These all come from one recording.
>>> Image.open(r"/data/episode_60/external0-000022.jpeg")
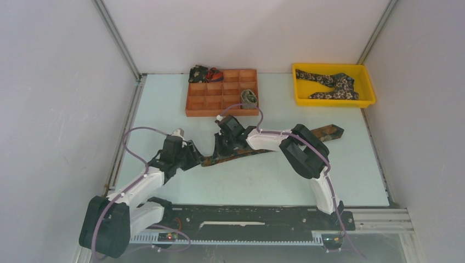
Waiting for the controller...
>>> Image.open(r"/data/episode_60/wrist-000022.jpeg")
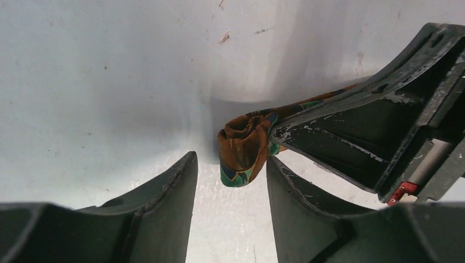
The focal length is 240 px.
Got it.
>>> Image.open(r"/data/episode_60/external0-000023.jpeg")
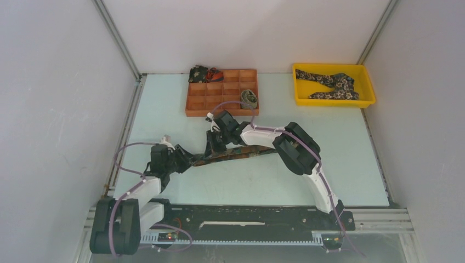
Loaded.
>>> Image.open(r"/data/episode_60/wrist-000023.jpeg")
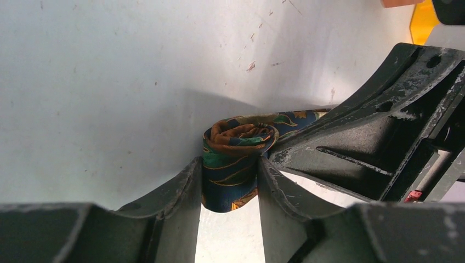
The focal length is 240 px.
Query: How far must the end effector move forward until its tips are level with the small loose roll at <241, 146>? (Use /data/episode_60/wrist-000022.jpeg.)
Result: about 0.7 cm
